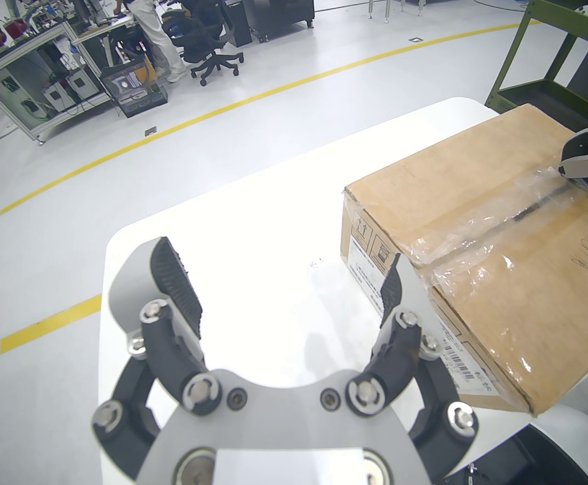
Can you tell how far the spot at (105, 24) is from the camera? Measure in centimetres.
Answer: 186.8 cm
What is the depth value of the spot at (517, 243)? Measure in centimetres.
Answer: 18.5 cm
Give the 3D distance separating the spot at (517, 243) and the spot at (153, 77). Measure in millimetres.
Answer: 2973 mm
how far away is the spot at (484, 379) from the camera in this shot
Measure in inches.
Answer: 6.4 in
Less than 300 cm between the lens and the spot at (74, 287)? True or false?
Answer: true
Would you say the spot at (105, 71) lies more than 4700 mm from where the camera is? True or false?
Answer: false
